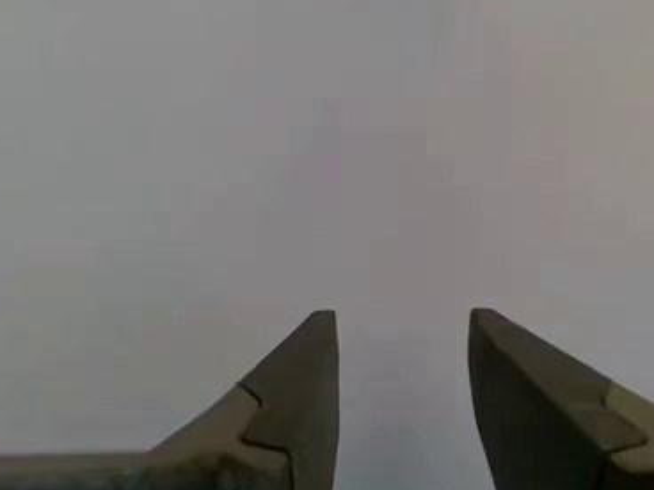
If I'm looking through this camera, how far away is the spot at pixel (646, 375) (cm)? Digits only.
15.7
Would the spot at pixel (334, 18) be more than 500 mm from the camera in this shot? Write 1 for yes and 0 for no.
0
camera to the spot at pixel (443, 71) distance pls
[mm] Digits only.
201
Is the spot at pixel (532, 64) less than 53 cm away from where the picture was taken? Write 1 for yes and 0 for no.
1
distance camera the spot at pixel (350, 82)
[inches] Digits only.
7.4
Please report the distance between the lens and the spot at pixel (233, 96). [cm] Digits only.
17.5
